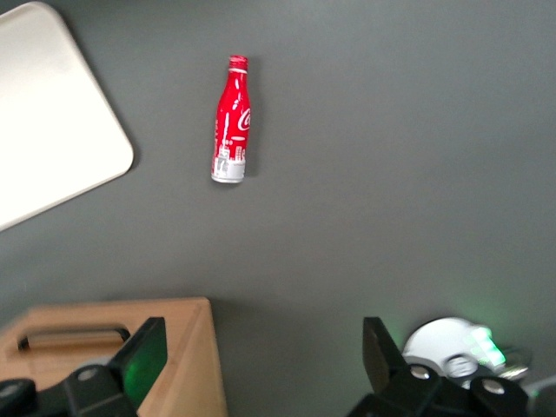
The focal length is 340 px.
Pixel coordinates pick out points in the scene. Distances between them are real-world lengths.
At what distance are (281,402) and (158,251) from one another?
410mm

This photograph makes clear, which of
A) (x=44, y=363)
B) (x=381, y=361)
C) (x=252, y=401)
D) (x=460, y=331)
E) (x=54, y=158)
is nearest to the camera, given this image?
(x=381, y=361)

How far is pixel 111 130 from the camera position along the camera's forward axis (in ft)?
1.703

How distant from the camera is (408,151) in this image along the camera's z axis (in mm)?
558

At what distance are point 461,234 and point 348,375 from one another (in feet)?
1.182

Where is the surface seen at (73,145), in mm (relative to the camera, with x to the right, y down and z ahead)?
(-329, -100, 523)

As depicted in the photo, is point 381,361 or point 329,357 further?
point 329,357

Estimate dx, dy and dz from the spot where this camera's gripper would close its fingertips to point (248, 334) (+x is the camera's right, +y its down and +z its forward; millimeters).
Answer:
(-55, 188, 485)

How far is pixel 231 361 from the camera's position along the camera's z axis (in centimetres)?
65.6

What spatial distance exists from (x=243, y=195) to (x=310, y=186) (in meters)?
0.113

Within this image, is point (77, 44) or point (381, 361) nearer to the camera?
point (381, 361)

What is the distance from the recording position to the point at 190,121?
0.525 m

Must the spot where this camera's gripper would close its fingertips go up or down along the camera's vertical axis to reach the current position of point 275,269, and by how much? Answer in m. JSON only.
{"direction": "down", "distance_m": 0.056}

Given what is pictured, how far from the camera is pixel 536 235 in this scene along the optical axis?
61.6 centimetres

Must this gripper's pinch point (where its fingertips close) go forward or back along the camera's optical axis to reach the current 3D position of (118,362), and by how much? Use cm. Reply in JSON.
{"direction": "back", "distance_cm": 4.8}

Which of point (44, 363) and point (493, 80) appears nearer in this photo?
point (44, 363)

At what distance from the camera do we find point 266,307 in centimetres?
62.6

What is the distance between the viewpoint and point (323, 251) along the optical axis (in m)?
0.600

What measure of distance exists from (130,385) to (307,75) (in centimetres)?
49.4

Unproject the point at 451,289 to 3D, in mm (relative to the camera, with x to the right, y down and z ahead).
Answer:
(325, 155, 638)

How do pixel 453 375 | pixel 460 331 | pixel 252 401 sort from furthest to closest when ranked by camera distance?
pixel 252 401 > pixel 460 331 > pixel 453 375

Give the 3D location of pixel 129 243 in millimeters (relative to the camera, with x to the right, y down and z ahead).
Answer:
(-262, 60, 575)

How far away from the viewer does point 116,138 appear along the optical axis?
20.58 inches

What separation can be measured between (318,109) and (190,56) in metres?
0.209

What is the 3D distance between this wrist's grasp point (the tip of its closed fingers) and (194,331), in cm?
41.3

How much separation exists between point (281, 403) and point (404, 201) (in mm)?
483

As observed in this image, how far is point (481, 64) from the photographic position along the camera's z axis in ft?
1.720
